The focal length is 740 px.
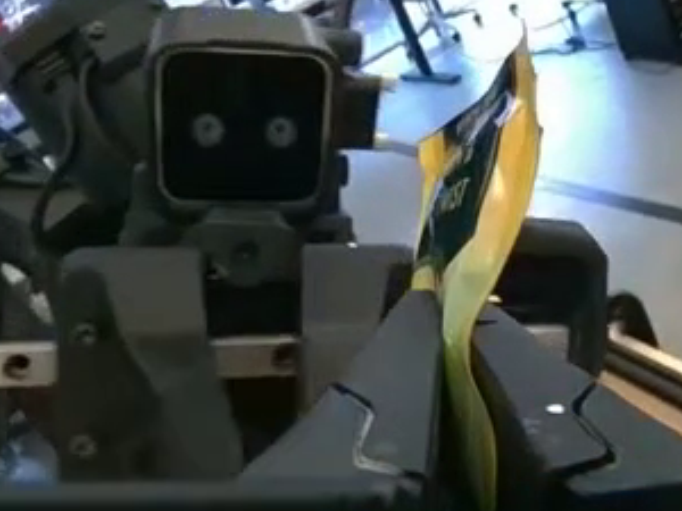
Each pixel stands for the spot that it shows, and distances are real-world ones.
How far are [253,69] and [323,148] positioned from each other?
28 mm

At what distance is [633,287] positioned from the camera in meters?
2.092

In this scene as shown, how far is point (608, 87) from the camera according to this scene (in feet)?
11.387

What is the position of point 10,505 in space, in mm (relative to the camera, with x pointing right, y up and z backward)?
(-15, -12, -36)

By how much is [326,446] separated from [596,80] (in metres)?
3.884

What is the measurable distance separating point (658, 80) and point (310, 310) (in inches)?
137.68

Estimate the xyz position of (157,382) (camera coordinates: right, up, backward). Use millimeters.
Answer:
(-35, -24, -148)

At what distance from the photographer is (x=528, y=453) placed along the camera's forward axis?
6.8 centimetres

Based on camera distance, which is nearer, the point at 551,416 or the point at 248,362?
the point at 551,416

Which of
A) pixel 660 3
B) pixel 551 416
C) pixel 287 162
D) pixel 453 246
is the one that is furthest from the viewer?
pixel 660 3

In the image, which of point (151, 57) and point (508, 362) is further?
point (151, 57)

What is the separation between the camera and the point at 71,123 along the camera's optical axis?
0.232m

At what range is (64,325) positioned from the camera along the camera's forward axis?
157 millimetres

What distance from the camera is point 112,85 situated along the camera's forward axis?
0.234m

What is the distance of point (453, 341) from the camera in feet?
0.300

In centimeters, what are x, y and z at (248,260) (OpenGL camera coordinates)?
(-2.2, -0.1, -18.5)

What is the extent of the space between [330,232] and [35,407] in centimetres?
8.2

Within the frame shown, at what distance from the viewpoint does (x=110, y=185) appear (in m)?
0.235

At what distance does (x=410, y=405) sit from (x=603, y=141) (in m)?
3.148

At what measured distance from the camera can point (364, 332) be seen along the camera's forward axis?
6.29 inches

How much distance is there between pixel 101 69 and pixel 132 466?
0.128m

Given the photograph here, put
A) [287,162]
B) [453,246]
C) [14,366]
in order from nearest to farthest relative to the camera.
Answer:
[453,246]
[14,366]
[287,162]

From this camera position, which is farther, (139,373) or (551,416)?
(139,373)
